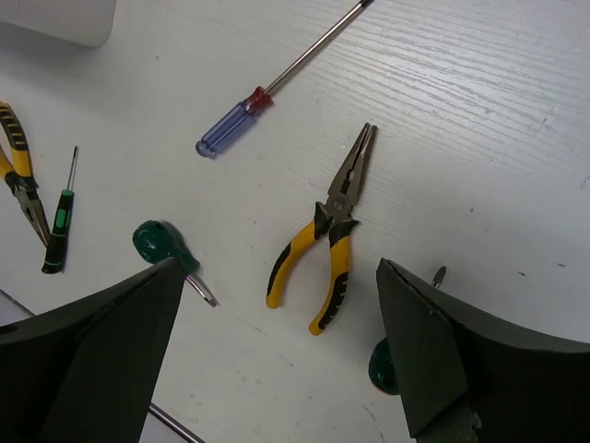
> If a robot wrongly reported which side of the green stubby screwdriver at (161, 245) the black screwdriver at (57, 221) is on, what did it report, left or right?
Right.
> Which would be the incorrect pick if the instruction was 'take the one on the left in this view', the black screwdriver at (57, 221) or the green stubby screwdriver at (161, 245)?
The green stubby screwdriver.
